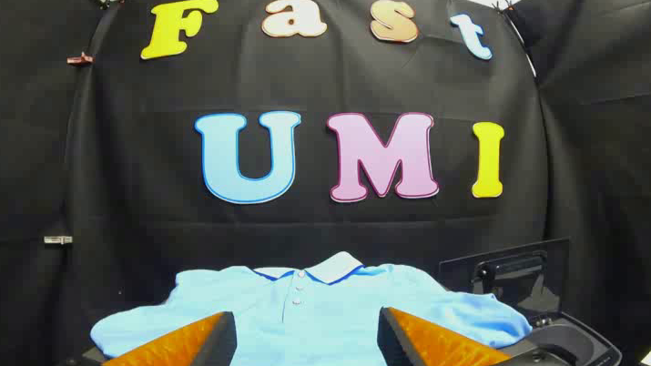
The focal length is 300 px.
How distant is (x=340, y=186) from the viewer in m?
1.014

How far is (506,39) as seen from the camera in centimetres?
113.8

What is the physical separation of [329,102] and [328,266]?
28.89 inches

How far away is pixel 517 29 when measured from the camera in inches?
44.39

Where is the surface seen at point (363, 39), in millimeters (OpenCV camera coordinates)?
(161, -661, 1068)

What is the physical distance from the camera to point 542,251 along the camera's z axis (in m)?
0.551

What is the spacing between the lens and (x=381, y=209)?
1.025 m

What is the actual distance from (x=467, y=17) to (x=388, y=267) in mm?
1394

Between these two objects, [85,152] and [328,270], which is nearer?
[328,270]

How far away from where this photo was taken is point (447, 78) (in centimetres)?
108.6

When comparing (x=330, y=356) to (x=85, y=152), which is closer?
(x=330, y=356)

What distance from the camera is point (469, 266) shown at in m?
0.581

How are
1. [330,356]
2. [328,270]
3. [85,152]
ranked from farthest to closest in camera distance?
[85,152] > [328,270] > [330,356]

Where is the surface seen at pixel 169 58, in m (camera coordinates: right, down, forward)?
(-0.621, -0.586, 0.995)

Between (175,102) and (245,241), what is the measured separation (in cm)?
65.1

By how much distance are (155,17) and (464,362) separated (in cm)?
155.1

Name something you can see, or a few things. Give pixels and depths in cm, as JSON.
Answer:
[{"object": "shirt", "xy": [308, 323], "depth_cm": 32.4}, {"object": "dark lid", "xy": [508, 273], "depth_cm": 55.5}]

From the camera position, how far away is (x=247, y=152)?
999 millimetres
